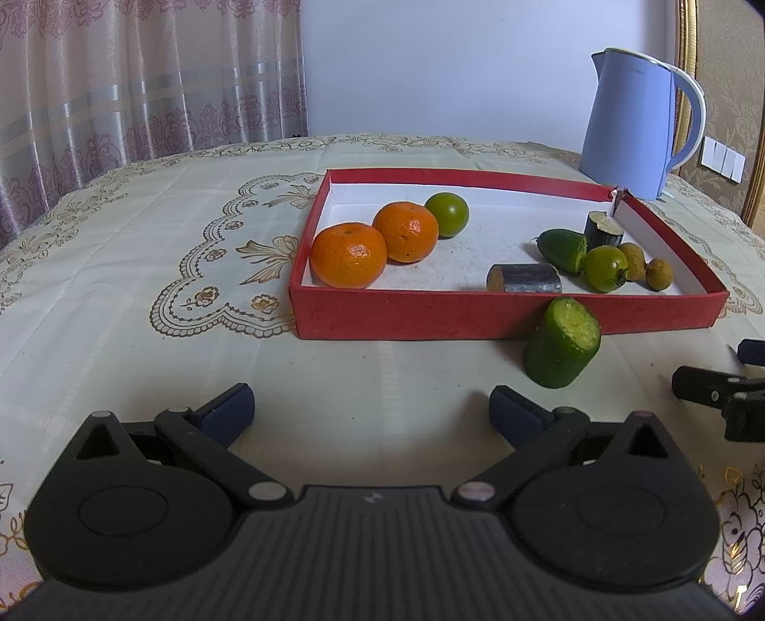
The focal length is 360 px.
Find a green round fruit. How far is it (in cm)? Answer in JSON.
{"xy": [450, 210], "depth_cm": 25.2}
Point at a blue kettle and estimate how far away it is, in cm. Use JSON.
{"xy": [630, 130], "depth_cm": 37.8}
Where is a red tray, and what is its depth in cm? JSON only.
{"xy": [402, 311], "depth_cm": 17.0}
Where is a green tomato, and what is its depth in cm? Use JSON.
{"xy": [604, 266], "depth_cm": 20.5}
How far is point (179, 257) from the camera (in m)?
0.255
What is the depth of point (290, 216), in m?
0.307
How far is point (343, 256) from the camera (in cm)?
19.8
